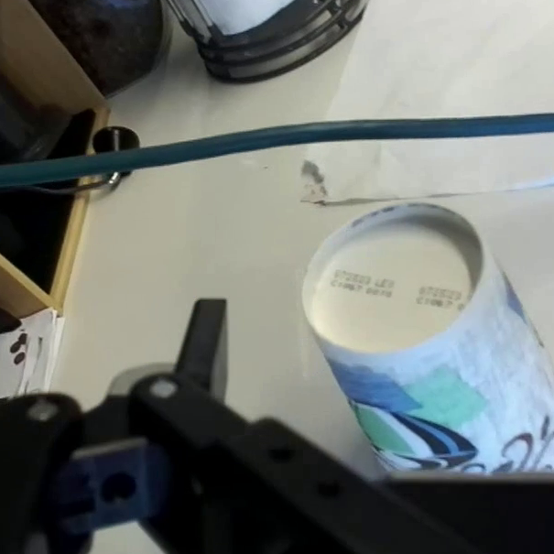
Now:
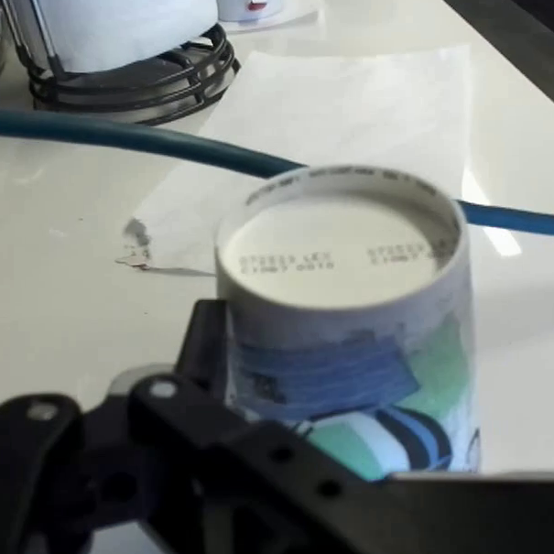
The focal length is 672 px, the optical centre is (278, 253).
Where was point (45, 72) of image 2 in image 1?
[207, 37]
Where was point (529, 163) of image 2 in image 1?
out of view
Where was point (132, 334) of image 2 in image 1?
hidden
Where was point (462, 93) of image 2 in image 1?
out of view
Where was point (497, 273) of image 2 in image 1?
out of view
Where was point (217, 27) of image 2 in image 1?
out of view
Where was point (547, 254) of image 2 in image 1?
out of view
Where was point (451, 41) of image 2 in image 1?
out of view
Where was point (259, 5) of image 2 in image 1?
out of view
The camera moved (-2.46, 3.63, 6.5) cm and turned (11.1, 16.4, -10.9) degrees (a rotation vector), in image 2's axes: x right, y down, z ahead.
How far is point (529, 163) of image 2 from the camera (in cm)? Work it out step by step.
Match in image 1: out of view, so can't triangulate
Estimated depth ≈ 39.6 cm
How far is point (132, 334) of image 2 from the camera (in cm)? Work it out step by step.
Match in image 1: hidden, so can't triangulate
Estimated depth ≈ 31.0 cm
